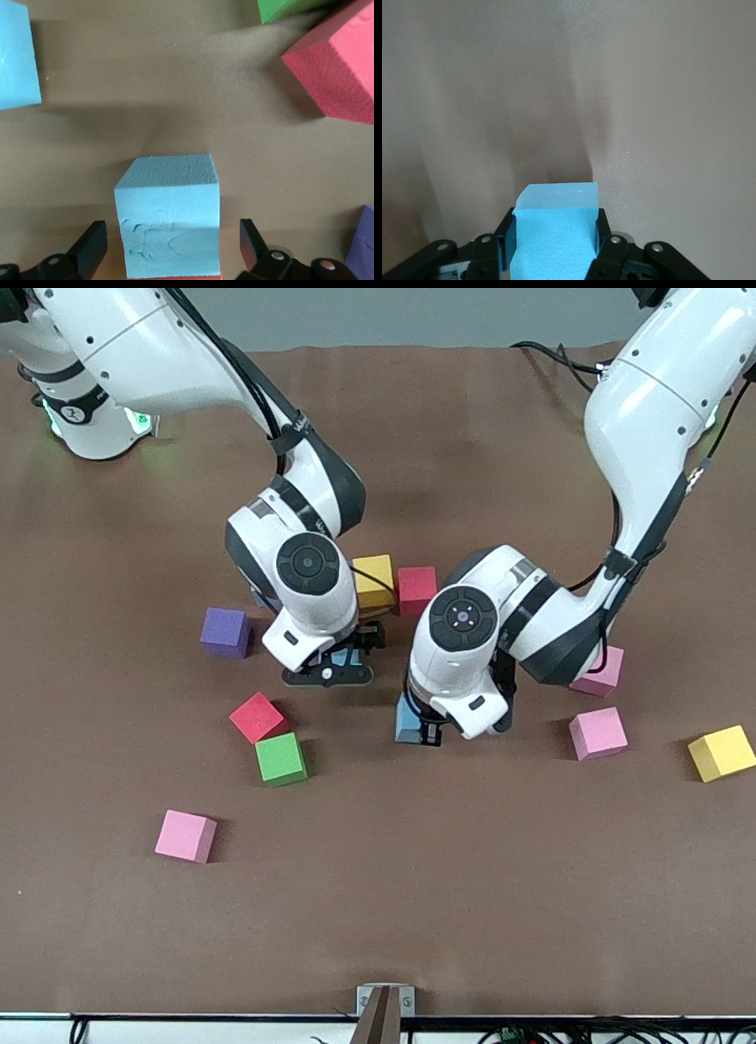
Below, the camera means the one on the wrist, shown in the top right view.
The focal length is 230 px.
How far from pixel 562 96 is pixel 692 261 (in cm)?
20.8

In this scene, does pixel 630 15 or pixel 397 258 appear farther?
pixel 397 258

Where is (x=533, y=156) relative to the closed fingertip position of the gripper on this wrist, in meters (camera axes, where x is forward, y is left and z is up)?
(0.041, 0.023, 0.050)

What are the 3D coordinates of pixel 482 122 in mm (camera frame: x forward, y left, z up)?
(199, 78, 17)

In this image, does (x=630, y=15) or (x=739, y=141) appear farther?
(x=739, y=141)

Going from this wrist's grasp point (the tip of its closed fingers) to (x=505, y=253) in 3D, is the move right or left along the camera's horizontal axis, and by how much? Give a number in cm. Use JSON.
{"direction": "left", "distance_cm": 2.6}

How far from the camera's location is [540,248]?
142mm

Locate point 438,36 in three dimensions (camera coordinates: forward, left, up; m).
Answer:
(0.185, 0.110, 0.088)

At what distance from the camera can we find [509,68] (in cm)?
19.0

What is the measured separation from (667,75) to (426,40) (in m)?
0.204

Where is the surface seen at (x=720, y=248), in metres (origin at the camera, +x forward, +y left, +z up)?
(0.223, -0.149, -0.105)

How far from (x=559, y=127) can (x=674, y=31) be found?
0.124 metres

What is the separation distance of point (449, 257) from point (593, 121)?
0.141 meters

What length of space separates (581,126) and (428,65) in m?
0.139

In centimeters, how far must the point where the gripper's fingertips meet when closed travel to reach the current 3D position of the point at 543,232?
2.4

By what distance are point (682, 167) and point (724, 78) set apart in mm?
85

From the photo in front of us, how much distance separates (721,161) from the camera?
20.5cm

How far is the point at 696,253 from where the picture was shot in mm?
224

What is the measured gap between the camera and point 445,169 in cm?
20.8

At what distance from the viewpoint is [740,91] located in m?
0.193

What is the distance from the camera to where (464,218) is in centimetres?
21.8

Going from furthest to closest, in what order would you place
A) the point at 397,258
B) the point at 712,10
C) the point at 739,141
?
the point at 397,258 > the point at 739,141 > the point at 712,10

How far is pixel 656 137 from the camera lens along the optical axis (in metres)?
0.201

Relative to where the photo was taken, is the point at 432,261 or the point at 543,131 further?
the point at 543,131

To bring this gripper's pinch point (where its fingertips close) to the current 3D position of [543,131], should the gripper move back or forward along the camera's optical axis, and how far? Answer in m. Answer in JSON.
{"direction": "forward", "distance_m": 0.036}

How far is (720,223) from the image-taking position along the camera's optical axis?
21.7 cm

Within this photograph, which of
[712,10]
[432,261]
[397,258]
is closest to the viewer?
[432,261]
